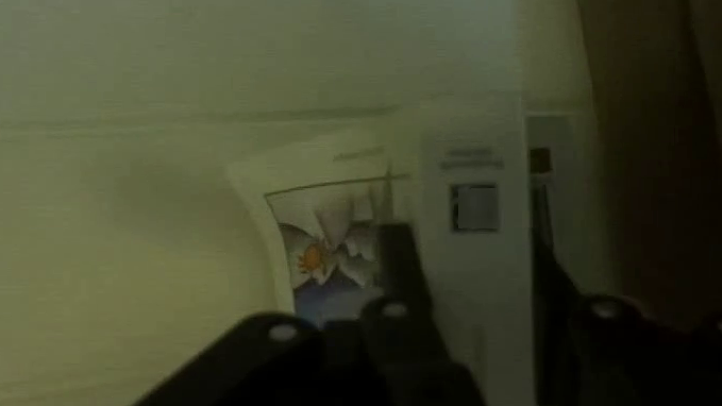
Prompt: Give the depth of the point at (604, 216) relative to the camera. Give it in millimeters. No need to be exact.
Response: 311

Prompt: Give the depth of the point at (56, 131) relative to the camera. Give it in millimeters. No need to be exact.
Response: 244

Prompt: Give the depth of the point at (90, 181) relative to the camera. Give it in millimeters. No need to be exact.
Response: 246

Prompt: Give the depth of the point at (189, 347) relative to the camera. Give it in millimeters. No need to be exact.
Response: 252

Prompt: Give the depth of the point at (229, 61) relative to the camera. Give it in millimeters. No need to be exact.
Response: 266

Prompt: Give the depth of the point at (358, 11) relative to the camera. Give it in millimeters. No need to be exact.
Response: 285

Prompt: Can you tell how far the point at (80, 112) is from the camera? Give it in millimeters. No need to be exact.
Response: 247

